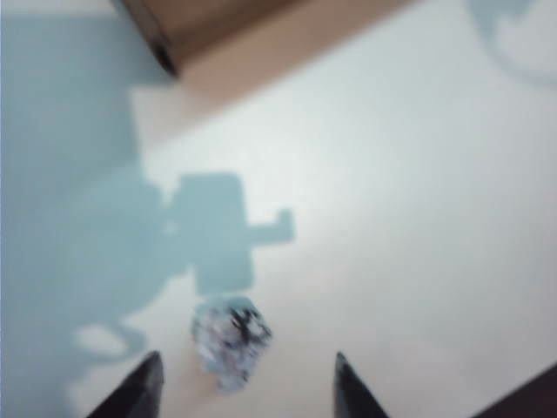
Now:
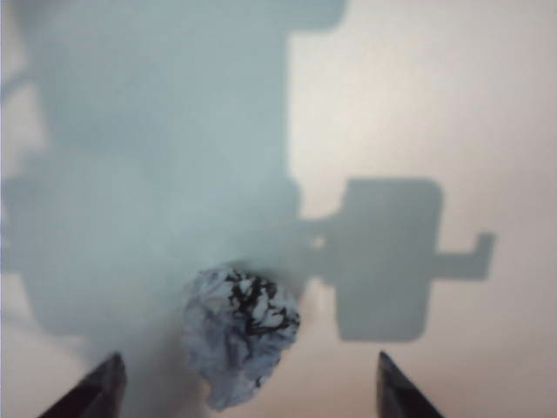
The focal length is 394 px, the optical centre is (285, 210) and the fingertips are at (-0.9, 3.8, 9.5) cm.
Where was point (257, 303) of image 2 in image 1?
[251, 321]
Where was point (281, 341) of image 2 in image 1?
[263, 347]
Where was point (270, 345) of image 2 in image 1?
[254, 350]
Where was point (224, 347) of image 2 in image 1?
[226, 355]
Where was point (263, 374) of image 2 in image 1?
[250, 371]
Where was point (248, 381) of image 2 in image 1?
[241, 378]
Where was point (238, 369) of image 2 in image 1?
[234, 370]
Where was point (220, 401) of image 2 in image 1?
[224, 393]
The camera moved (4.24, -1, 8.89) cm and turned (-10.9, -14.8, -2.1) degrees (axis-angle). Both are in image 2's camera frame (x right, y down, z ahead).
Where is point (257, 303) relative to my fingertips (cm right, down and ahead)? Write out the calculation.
In image 1: (251, 321)
Lens distortion: small
With the camera's turn undone = (251, 321) rotated by (10.9, 14.8, 2.1) degrees = (351, 244)
Parallax in x = 351 - 257 = 94 px
Pixels from centre = 351 - 285 = 66 px
Depth = (focal length * move right - pixels from centre * move ahead) / parallax = (394 * 4.24 - 66 * 8.89) / 94 = (1670.56 - 586.74) / 94 = 1083.82 / 94 = 11.5 cm
Right of the camera = (x - centre x) * depth / focal length = (257 - 285) * 11.5 / 394 = -0.8 cm
Down from the camera = (y - centre y) * depth / focal length = (303 - 210) * 11.5 / 394 = 2.7 cm
From the fingertips = (right, down, depth) - fingertips = (-0.8, 2.7, 11.5) - (-0.9, 3.8, 9.5) = (0.1, -1.1, 2.0) cm
Would the fingertips close on that exact spot? no
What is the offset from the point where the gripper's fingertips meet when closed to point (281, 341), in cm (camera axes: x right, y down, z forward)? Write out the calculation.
In image 1: (263, 347)
Lens distortion: small
With the camera's turn undone = (263, 347) rotated by (10.9, 14.8, 2.1) degrees = (361, 270)
Parallax in x = 361 - 281 = 80 px
Pixels from centre = 361 - 285 = 76 px
Depth = (focal length * move right - pixels from centre * move ahead) / parallax = (394 * 4.24 - 76 * 8.89) / 80 = (1670.56 - 675.64) / 80 = 994.92 / 80 = 12.4 cm
Right of the camera = (x - centre x) * depth / focal length = (281 - 285) * 12.4 / 394 = -0.1 cm
Down from the camera = (y - centre y) * depth / focal length = (341 - 210) * 12.4 / 394 = 4.1 cm
From the fingertips = (right, down, depth) - fingertips = (-0.1, 4.1, 12.4) - (-0.9, 3.8, 9.5) = (0.8, 0.3, 2.9) cm
Would the fingertips close on that exact spot? no
